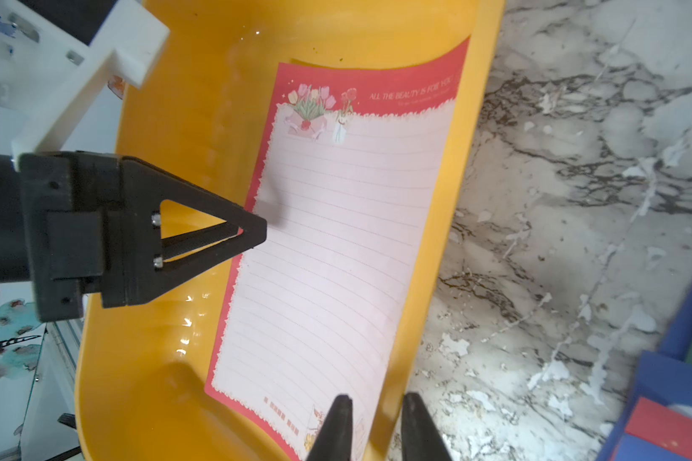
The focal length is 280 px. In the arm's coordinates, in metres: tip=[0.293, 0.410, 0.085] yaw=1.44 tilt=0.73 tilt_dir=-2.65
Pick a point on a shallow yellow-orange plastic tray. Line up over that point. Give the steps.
Shallow yellow-orange plastic tray: at (171, 448)
Where the gripper would land: (376, 408)
Gap right in the picture ≈ -0.193 m
Gap up in the picture ≈ -0.077 m
Picture right, in the arm's axes = (cos(yaw), sin(yaw)) = (cos(1.44), sin(1.44)) = (0.130, 0.991)
Picture up, in the arm's axes = (-sin(yaw), cos(yaw)) = (-0.991, 0.130)
Move = gap right × picture right + gap up × picture up = -0.193 × (0.130, 0.991) + (-0.077) × (-0.991, 0.130) = (0.051, -0.201) m
New position = tip + move = (0.293, 0.410) + (0.051, -0.201) = (0.344, 0.209) m
Distance to move = √(0.051² + (-0.201)²) = 0.207 m
Lined up before moving (within 0.02 m)? 0.207 ≥ 0.02, so no
